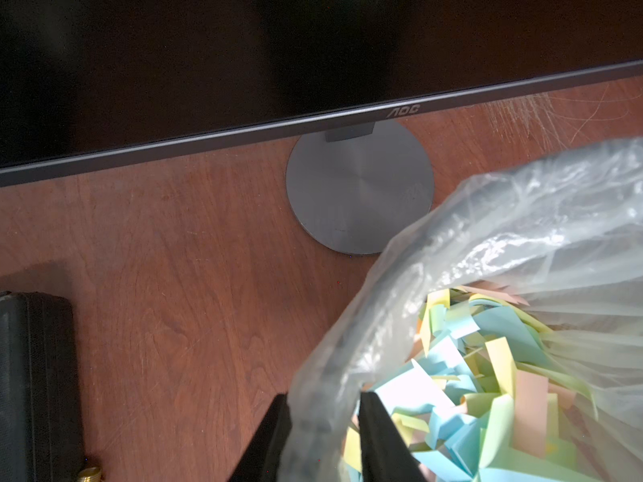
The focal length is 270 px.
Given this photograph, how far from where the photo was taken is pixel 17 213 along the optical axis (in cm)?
34.6

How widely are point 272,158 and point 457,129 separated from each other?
26.2cm

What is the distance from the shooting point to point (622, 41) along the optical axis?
158 mm

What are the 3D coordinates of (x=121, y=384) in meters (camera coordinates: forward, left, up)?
(0.302, 0.219, -0.148)

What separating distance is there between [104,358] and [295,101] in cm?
33.7

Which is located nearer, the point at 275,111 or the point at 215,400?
the point at 275,111

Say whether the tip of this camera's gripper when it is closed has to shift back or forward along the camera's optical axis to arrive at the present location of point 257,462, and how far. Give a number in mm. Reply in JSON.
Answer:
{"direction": "back", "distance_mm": 33}

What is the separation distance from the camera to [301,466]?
0.216ft

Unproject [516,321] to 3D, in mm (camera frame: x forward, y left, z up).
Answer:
(181, -135, -52)

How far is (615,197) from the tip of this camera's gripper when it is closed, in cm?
12.5

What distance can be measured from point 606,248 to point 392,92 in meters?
0.133

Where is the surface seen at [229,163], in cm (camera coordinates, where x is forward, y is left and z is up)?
(36.3, 12.2, 9.6)

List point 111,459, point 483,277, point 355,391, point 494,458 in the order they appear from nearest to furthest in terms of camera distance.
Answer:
point 355,391, point 483,277, point 494,458, point 111,459

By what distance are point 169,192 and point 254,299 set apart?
17.2cm

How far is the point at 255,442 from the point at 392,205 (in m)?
0.306

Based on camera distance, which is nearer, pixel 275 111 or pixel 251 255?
pixel 275 111

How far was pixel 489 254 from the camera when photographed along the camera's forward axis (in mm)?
108

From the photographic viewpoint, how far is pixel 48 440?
257 mm

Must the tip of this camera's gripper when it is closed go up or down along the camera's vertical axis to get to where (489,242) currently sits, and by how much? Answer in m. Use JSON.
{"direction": "up", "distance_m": 0.051}

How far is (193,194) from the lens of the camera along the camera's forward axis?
0.353m

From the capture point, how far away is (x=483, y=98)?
7.17 inches

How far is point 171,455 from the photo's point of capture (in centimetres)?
28.7

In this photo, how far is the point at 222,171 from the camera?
0.360 meters

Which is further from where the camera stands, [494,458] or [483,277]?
[494,458]

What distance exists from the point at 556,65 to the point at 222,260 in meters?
0.342

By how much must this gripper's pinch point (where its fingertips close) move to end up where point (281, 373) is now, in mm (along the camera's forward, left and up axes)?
(210, 48, -89)

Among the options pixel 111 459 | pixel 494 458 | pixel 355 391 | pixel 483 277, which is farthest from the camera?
pixel 111 459
